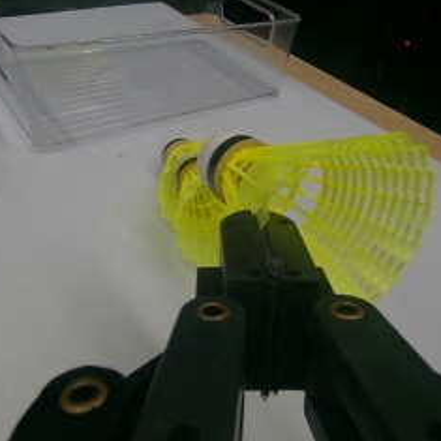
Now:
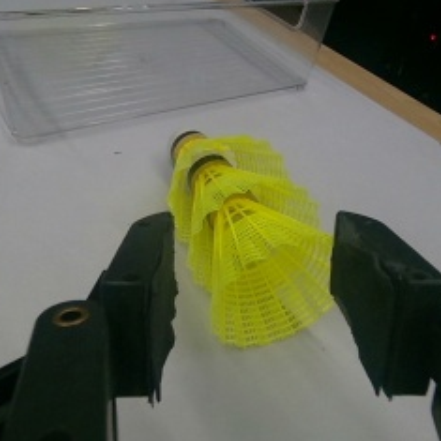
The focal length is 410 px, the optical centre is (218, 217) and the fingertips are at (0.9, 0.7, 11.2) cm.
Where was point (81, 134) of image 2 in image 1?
[89, 141]
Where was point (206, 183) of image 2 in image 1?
[189, 180]
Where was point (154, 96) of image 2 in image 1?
[148, 108]
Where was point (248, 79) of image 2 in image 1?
[227, 90]
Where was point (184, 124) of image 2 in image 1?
[174, 131]
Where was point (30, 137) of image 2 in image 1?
[48, 146]
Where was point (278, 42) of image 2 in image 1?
[252, 56]
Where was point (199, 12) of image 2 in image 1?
[186, 36]
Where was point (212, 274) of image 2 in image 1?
[202, 253]
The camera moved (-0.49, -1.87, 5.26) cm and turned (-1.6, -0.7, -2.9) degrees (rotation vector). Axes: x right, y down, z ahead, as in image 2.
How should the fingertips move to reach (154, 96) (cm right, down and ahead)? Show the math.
In image 1: (148, 108)
Lens distortion: small
With the camera's turn undone = (148, 108) rotated by (1.6, 0.7, 2.9) degrees = (159, 93)
Shift in x = 159 - 154 = 5 px, too small to triangulate
Estimated depth ≈ 28.8 cm
Right of the camera = (x - centre x) × depth / focal length = (154 - 218) × 28.8 / 410 = -4.5 cm
Down from the camera = (y - centre y) × depth / focal length = (96 - 217) × 28.8 / 410 = -8.5 cm
Offset = (right, down, depth) - fingertips = (-4.5, -8.5, 28.8) - (0.9, 0.7, 11.2) = (-5.4, -9.2, 17.6) cm
Is that point where the fingertips would close? no
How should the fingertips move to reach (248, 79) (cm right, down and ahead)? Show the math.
In image 1: (227, 90)
Lens distortion: small
With the camera's turn undone = (227, 90) rotated by (1.6, 0.7, 2.9) degrees = (239, 78)
Shift in x = 239 - 248 = -9 px, too small to triangulate
Estimated depth ≈ 32.4 cm
Right of the camera = (x - centre x) × depth / focal length = (248 - 218) × 32.4 / 410 = 2.4 cm
Down from the camera = (y - centre y) × depth / focal length = (79 - 217) × 32.4 / 410 = -10.9 cm
Offset = (right, down, depth) - fingertips = (2.4, -10.9, 32.4) - (0.9, 0.7, 11.2) = (1.5, -11.6, 21.2) cm
Is that point where the fingertips would close? no
